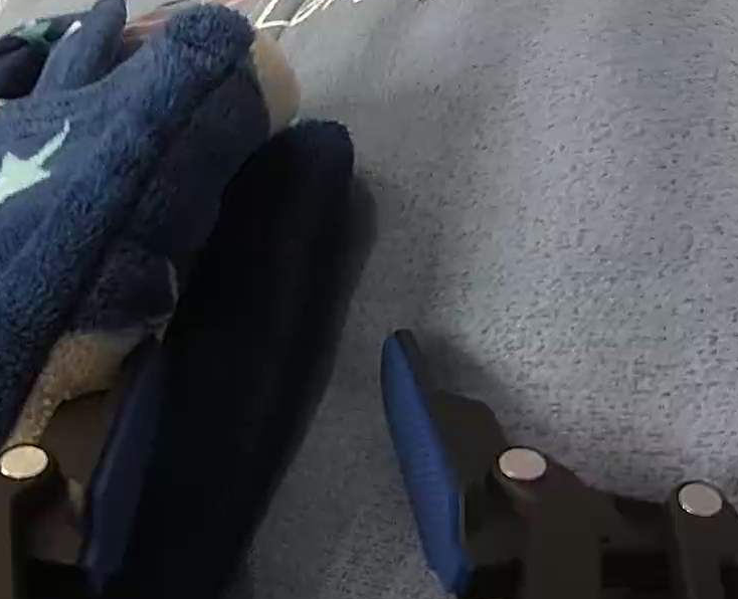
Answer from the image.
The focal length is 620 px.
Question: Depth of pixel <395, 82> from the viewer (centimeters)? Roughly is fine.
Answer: The camera is 17 centimeters from pixel <395, 82>.

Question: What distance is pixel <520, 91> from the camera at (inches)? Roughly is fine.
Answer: It's about 6 inches away.

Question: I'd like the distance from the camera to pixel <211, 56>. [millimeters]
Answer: The camera is 113 millimeters from pixel <211, 56>.

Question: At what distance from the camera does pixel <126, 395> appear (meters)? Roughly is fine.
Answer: Maybe 0.10 meters.

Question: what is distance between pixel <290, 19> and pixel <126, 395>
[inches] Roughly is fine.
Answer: My estimate is 7 inches.

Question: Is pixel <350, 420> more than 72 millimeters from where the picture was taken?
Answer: Yes.

